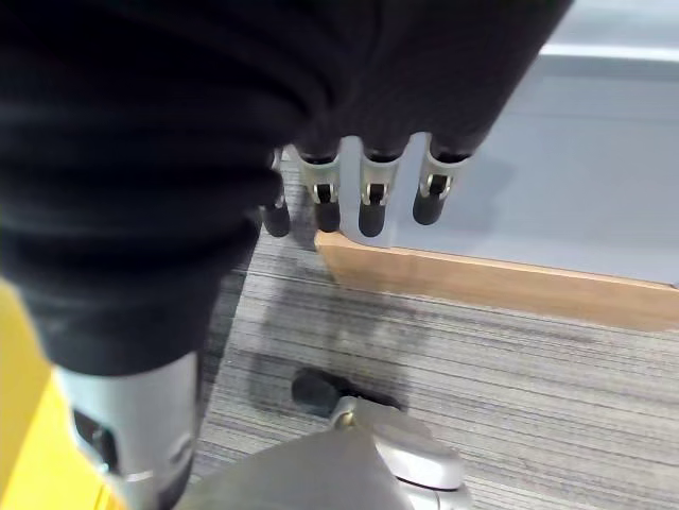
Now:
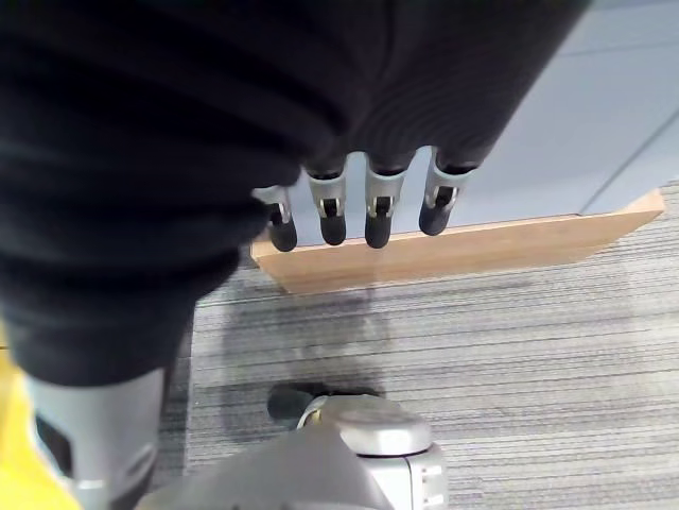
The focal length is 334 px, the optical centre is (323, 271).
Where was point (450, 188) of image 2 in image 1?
moved
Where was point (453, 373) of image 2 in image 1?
[483, 409]
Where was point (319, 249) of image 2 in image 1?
[381, 252]
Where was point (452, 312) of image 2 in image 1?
[499, 348]
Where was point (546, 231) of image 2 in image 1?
[630, 292]
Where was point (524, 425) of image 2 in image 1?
[544, 484]
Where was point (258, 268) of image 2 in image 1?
[315, 252]
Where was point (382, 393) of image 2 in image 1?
[404, 407]
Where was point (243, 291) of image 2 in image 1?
[294, 270]
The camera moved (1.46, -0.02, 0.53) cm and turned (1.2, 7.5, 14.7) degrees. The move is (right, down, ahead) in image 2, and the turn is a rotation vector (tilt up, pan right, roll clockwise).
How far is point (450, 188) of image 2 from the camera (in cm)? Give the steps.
Same point in image 1: it moved, so can't triangulate
Depth by eye ≈ 17.8 cm
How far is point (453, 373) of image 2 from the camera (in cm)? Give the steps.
Same point in image 1: (483, 409)
Lens distortion: small
With the camera's turn undone = (483, 409) rotated by (-1.2, -7.5, -14.7) degrees = (462, 371)
Shift in x = 462 - 453 = 9 px, too small to triangulate
Depth by eye ≈ 52.2 cm
